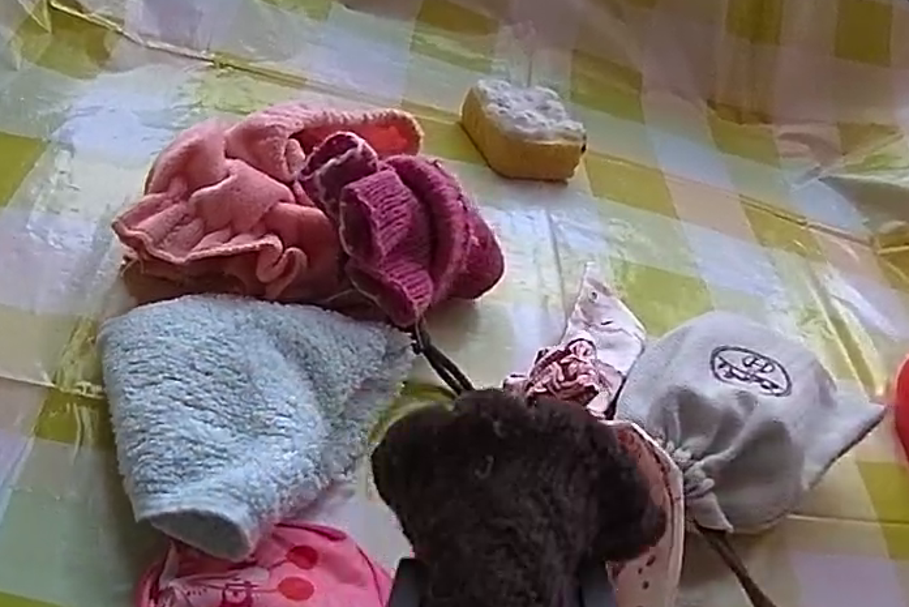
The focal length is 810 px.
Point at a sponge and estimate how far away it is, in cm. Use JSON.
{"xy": [526, 133], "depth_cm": 40.4}
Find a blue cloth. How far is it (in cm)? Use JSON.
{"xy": [243, 405], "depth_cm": 22.3}
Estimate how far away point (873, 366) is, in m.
0.42
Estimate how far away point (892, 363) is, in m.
0.43
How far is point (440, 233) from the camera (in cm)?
28.5
